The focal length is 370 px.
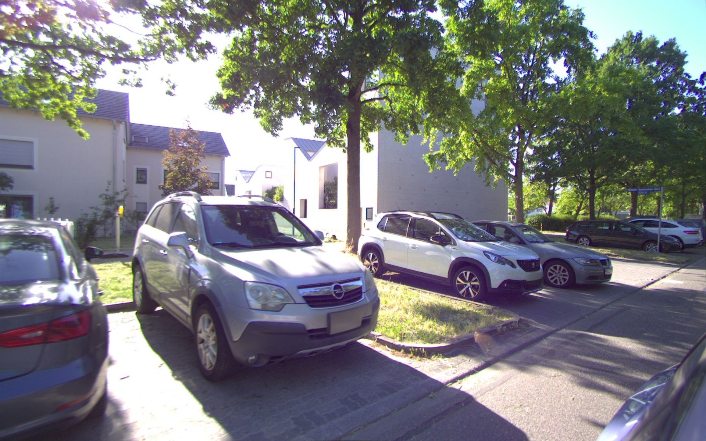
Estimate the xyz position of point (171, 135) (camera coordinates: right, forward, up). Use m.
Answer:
(-12.26, 25.30, 5.42)

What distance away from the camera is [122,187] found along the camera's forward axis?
86.8 ft

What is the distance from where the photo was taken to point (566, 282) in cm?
800

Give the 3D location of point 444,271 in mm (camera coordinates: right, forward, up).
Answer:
(1838, 7017, -1016)

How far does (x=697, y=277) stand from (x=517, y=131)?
461 inches

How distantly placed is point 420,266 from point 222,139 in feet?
111

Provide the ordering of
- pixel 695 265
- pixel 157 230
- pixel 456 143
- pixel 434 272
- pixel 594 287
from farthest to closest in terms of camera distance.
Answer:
pixel 456 143, pixel 695 265, pixel 594 287, pixel 434 272, pixel 157 230

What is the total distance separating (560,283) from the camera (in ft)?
26.6

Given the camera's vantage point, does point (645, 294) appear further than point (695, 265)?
No

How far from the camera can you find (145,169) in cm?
3143

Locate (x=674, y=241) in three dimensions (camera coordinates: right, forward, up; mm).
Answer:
(14174, 15836, -1077)

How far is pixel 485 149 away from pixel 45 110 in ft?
60.7

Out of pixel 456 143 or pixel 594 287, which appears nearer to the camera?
pixel 594 287

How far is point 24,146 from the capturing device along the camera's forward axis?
20121 millimetres

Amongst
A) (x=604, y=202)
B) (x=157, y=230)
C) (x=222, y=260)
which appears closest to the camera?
(x=222, y=260)

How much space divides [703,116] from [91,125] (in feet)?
145

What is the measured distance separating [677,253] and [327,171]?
34472 millimetres

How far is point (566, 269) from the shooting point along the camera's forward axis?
8117 millimetres

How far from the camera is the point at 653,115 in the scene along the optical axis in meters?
27.0

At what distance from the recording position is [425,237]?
7.41 meters

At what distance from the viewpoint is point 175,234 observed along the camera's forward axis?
3.85 meters

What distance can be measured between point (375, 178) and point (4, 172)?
2229 centimetres

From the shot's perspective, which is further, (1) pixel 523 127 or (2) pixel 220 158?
(2) pixel 220 158
